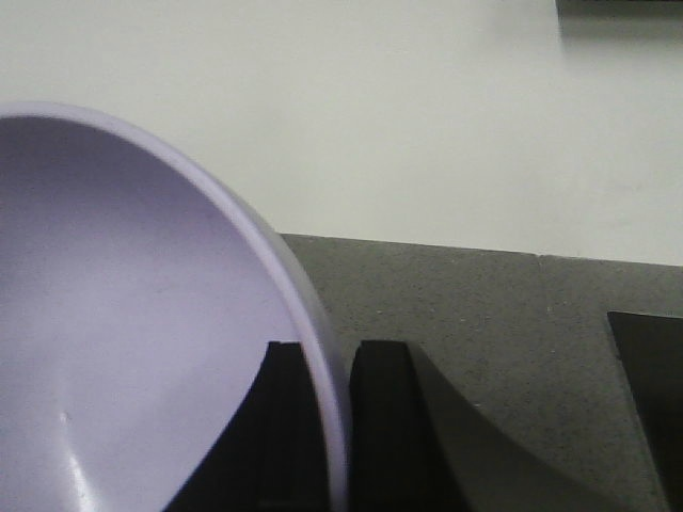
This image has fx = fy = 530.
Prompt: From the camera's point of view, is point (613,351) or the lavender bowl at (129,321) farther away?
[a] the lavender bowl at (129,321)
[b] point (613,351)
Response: b

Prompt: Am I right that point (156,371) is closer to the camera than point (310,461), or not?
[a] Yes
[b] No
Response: b

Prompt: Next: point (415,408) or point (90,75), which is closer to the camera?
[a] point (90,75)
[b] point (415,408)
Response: b

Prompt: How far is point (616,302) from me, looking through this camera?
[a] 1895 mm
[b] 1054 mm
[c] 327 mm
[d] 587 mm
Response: d

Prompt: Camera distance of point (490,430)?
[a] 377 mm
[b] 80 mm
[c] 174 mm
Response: b

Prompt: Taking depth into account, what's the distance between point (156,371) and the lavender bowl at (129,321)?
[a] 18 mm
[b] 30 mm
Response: a

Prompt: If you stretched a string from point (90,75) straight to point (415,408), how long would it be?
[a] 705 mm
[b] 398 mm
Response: a

